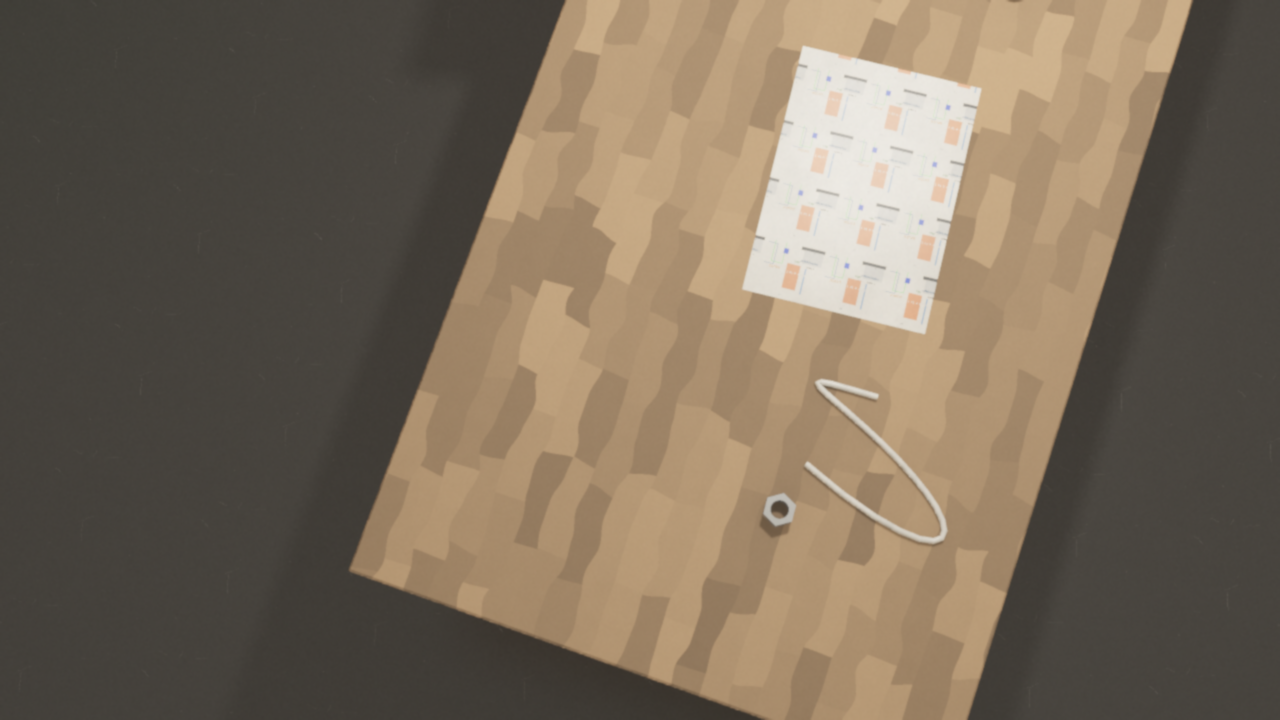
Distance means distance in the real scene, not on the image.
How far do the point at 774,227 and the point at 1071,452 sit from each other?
2.677ft

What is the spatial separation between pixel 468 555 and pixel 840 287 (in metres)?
0.511

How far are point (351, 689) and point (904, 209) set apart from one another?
1089 millimetres

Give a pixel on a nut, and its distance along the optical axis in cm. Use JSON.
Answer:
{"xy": [783, 500], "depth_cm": 212.8}

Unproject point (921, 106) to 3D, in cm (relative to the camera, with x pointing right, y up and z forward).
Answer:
(32.2, 29.0, 223.4)

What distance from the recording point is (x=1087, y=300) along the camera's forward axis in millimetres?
2189

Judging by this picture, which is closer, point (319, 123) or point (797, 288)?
point (797, 288)

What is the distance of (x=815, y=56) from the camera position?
2246mm

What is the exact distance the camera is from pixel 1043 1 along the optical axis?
2.259 m

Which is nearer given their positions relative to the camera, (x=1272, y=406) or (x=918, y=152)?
(x=918, y=152)

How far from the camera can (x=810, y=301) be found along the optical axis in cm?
218.9

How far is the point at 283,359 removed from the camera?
283.7cm

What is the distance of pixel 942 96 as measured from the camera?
2.236 metres

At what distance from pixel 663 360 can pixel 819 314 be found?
0.183 m

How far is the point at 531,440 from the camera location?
215.8 centimetres

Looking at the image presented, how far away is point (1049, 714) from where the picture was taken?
2737mm

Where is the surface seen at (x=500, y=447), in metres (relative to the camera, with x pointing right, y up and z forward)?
(-0.154, -0.097, 2.157)
